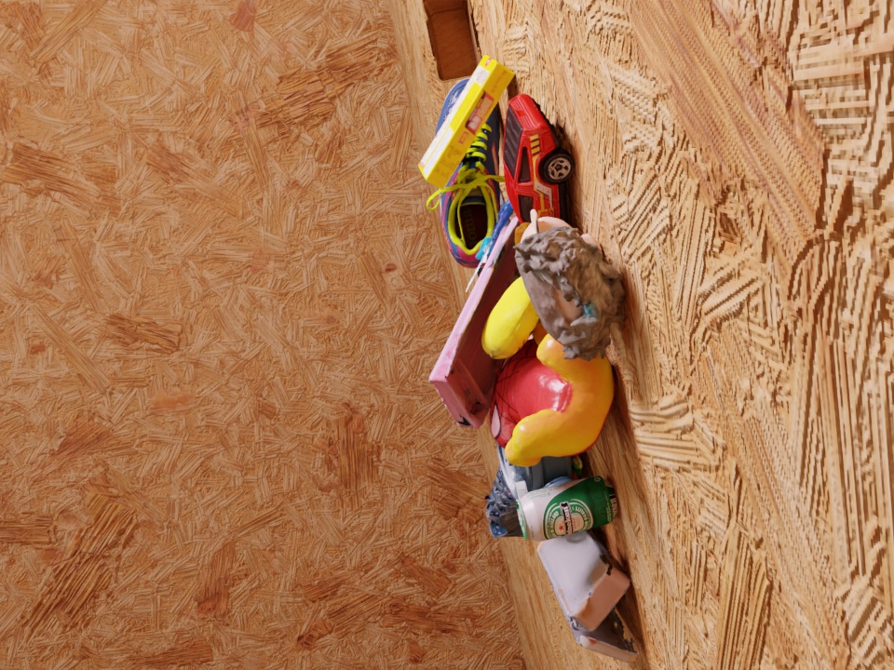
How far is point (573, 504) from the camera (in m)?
0.874
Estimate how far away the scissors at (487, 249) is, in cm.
87.1
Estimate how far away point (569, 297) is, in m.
0.678
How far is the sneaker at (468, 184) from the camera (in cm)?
105.0
